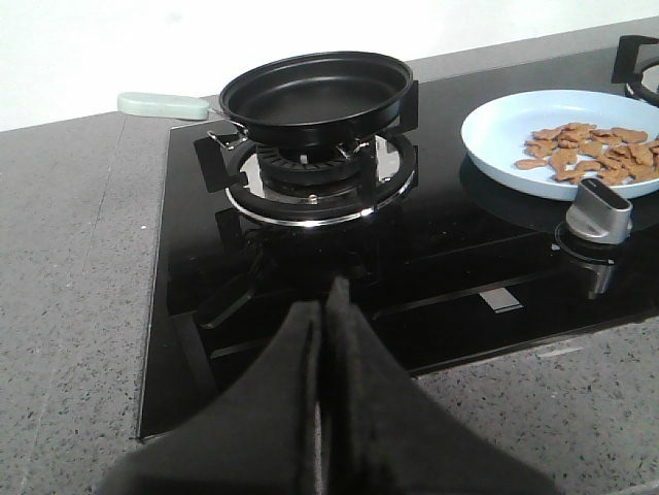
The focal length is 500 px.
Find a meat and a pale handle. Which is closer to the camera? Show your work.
Meat: pixel (588, 150), depth ≈ 44.1 cm
Pale handle: pixel (161, 104), depth ≈ 36.0 cm
Comparison: 36.0 < 44.1
Answer: pale handle
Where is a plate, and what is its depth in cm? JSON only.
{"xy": [504, 130], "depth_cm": 49.4}
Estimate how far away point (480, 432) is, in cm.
26.0
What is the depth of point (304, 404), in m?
0.076
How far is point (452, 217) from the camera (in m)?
0.403
